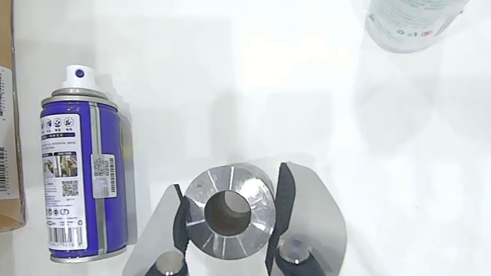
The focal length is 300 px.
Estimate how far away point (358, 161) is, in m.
0.16
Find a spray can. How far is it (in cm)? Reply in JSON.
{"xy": [87, 169], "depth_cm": 16.9}
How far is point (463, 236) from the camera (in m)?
0.15
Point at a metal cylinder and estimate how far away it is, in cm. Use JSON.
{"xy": [255, 198], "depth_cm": 11.4}
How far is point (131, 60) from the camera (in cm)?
19.6
